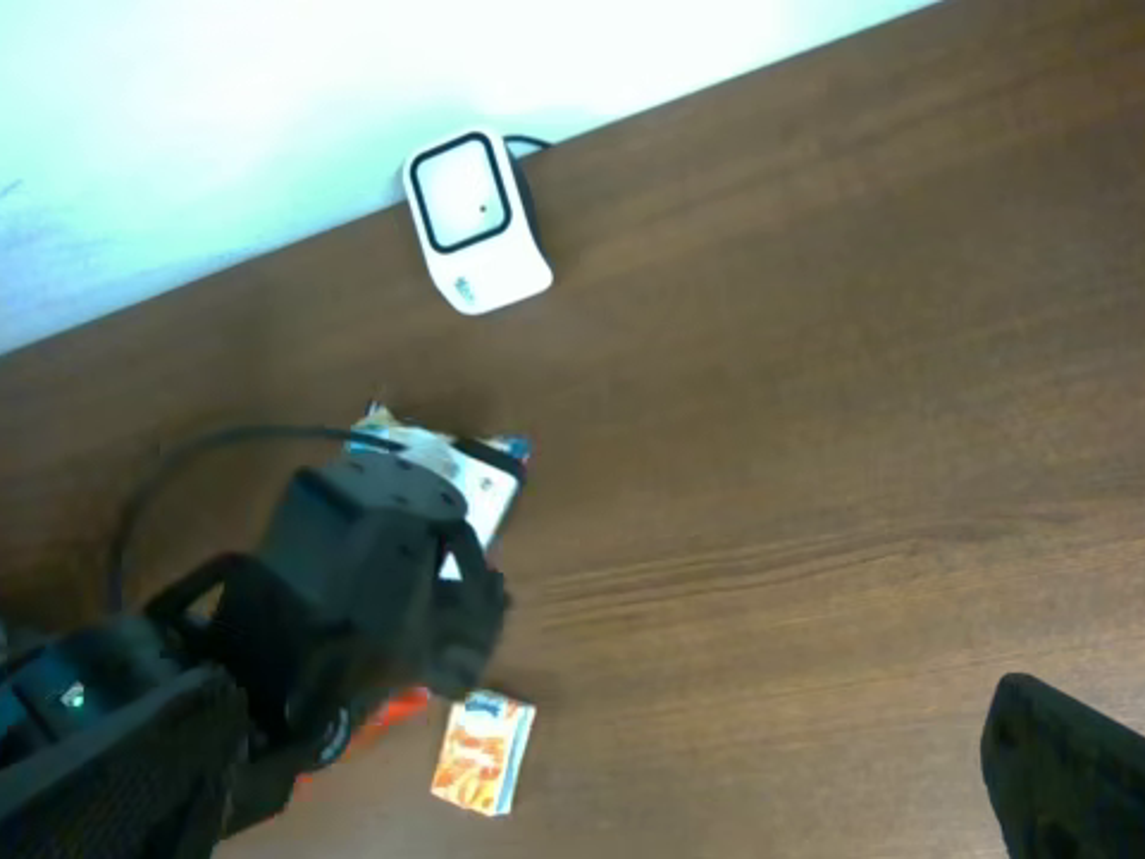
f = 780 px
estimated width of the yellow packet:
5.6 centimetres.
range to the yellow packet:
53.6 centimetres.
